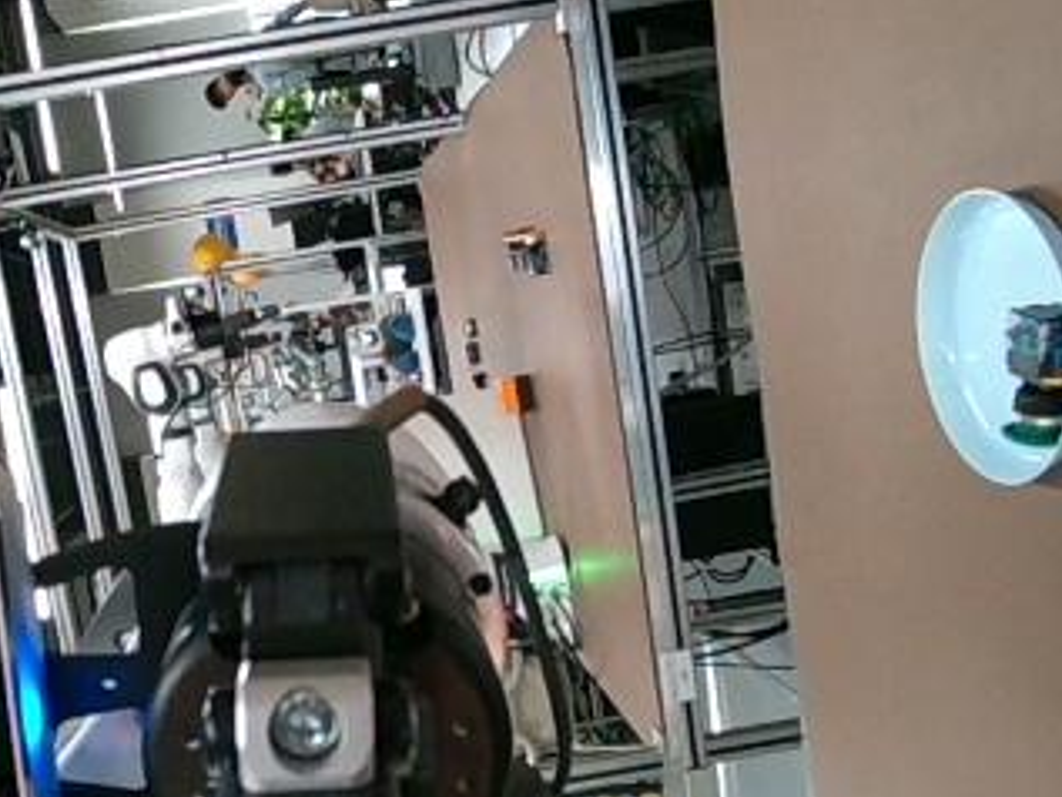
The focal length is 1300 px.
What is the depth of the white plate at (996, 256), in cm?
79.4
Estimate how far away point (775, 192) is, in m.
1.178
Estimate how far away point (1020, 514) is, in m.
0.831
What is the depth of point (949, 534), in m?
0.938
